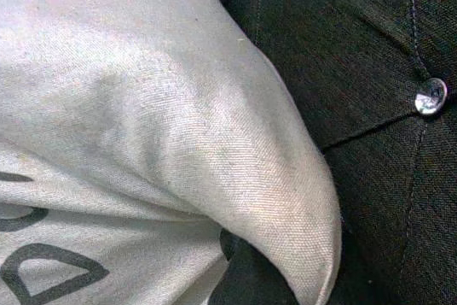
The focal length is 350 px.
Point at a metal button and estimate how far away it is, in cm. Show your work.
Pixel: (431, 96)
Edges: (420, 89), (443, 106)
Span in the image = √((443 - 420)² + (106 - 89)²) = 29 px
Physical span ≈ 1.3 cm
Depth = focal length × physical span / span in the image = 350 × 1.3 / 29 = 15.7 cm
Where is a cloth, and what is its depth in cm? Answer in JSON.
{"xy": [272, 196], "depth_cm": 6.2}
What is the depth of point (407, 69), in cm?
16.6
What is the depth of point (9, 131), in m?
0.083
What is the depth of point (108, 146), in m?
0.078
